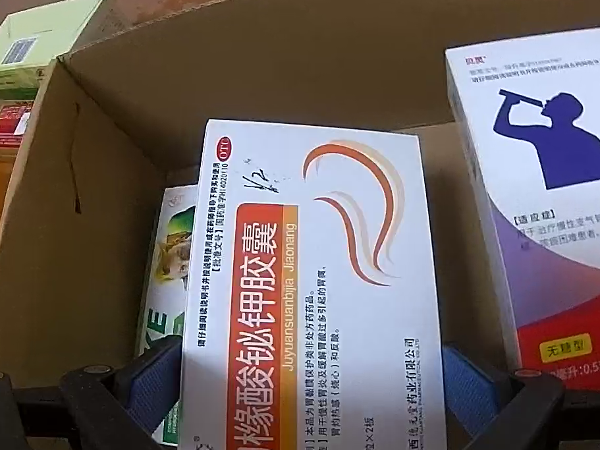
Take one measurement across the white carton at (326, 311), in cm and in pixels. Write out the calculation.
Actual size ~ 6.4 cm
Edges: (188, 305), (437, 317)
Apparent size = sqrt((437 - 188)**2 + (317 - 305)**2) = 249 px
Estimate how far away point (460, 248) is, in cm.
20.3
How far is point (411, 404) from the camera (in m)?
0.11
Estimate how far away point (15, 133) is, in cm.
29.2
